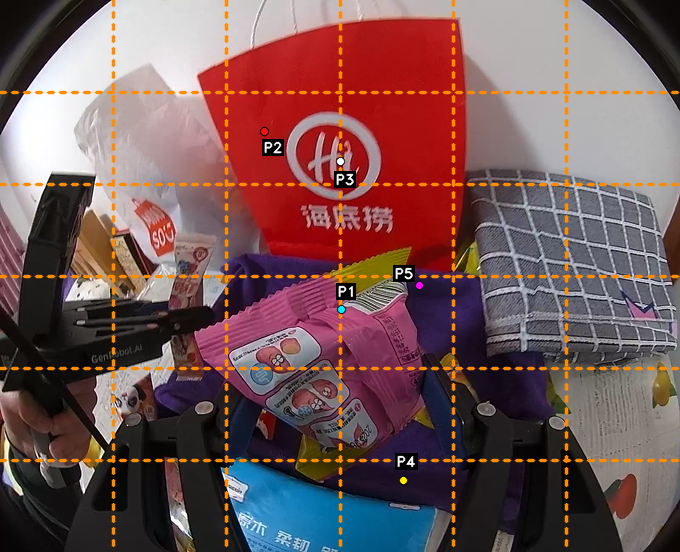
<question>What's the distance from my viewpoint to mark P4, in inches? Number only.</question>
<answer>6.1</answer>
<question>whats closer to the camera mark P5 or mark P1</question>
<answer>mark P1</answer>
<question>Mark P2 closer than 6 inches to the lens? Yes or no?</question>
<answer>no</answer>
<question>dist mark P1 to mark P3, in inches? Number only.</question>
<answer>6.2</answer>
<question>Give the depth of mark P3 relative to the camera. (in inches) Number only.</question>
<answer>8.1</answer>
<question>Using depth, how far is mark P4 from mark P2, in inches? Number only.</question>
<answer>12.2</answer>
